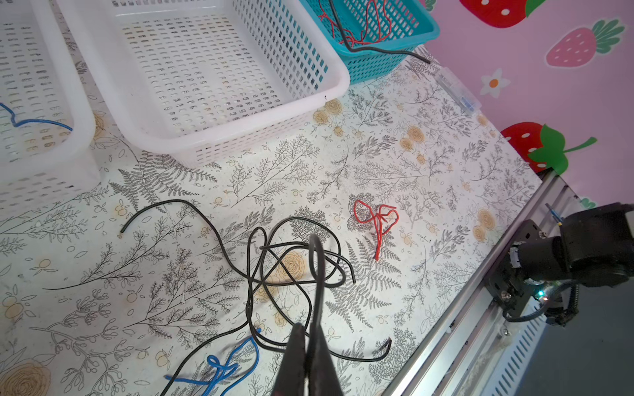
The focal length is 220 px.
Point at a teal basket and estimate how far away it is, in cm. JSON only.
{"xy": [414, 26], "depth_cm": 43.2}
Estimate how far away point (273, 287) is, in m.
0.278
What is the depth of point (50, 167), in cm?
16.5
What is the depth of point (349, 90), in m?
0.443
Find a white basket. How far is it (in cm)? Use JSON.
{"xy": [212, 75], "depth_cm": 35.6}
